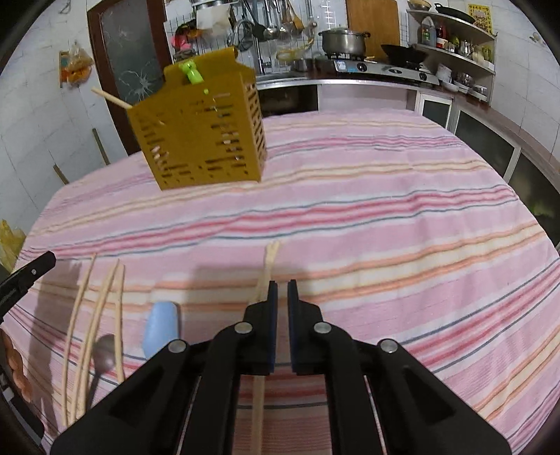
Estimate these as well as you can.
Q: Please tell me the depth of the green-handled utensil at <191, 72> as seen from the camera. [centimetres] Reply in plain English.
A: The depth of the green-handled utensil at <191, 72> is 20.0 centimetres.
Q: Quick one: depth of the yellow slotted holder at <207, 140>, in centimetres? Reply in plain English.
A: The yellow slotted holder at <207, 140> lies at roughly 21.7 centimetres from the camera.
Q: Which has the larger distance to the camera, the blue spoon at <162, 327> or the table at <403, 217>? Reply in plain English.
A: Depth comparison of the blue spoon at <162, 327> and the table at <403, 217>: the farther is the table.
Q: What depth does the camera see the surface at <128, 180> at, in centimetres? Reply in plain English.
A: In this image, the depth of the surface at <128, 180> is roughly 30.6 centimetres.
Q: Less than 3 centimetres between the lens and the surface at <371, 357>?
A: nope
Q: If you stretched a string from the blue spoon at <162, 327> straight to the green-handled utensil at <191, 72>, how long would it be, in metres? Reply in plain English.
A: The direct distance between the blue spoon at <162, 327> and the green-handled utensil at <191, 72> works out to 0.281 metres.
